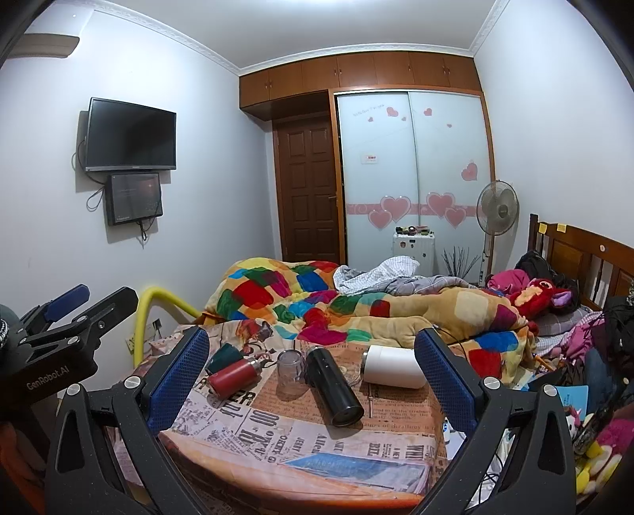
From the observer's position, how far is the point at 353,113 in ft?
6.608

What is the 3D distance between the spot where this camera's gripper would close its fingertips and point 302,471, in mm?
346

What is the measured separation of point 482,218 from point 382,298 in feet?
4.005

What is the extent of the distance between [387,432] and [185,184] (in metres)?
1.930

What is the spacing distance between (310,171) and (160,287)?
2.200 metres

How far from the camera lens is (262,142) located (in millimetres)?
2828

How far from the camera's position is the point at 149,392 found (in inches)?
2.53

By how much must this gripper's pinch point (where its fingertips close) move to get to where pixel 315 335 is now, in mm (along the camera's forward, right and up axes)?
(692, 21, -217)

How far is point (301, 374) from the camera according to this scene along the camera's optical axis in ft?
1.565

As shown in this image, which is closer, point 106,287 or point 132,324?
point 106,287

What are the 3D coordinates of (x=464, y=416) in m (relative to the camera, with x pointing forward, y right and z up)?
(0.061, 0.056, -0.055)

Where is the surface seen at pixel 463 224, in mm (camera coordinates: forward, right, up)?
(1960, 1448, 354)

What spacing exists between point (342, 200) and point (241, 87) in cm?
175.1

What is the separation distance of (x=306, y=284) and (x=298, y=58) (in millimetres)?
2343

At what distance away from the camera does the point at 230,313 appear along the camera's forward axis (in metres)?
0.954

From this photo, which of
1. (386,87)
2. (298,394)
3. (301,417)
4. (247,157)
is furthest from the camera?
(247,157)

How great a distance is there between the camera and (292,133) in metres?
2.817

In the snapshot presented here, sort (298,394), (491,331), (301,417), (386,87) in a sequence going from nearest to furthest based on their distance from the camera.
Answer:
(301,417) → (298,394) → (491,331) → (386,87)

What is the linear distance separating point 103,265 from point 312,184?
8.033 ft

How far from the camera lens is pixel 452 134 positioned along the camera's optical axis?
1.769 m

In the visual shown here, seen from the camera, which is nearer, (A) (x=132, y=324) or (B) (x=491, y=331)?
(B) (x=491, y=331)

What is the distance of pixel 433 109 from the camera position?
1752 millimetres

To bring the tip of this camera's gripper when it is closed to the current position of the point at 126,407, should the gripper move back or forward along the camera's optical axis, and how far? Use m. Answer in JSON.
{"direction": "back", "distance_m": 0.077}

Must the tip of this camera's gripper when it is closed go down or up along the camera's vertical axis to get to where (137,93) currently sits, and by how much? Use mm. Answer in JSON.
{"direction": "up", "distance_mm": 1150}

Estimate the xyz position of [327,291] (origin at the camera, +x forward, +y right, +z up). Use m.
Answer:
(1.126, 0.086, -0.136)

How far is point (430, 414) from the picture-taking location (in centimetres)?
36.0

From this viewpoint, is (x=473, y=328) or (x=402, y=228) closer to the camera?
(x=473, y=328)
